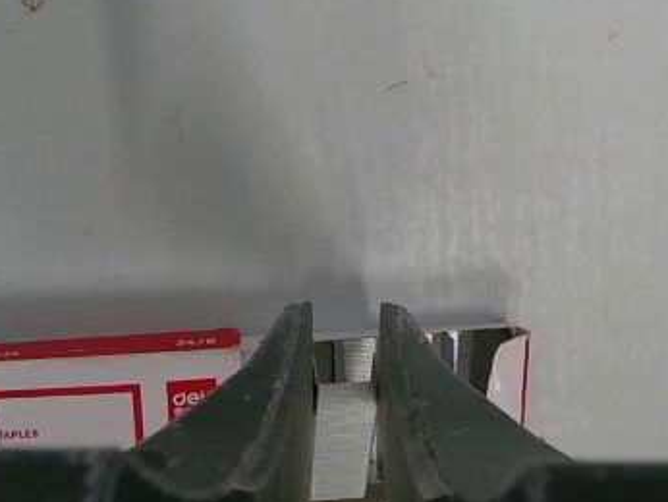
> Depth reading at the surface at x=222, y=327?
From the lens, the surface at x=222, y=327 is about 161 mm away.
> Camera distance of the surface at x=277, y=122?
Along the camera's viewing axis, the surface at x=277, y=122 is 154 mm out.
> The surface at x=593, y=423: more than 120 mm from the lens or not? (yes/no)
Yes
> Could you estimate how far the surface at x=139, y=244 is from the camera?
The camera is separated from the surface at x=139, y=244 by 156 mm.
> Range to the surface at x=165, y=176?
From the lens, the surface at x=165, y=176 is about 154 mm away.
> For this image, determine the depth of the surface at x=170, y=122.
The surface at x=170, y=122 appears at a camera distance of 152 mm.
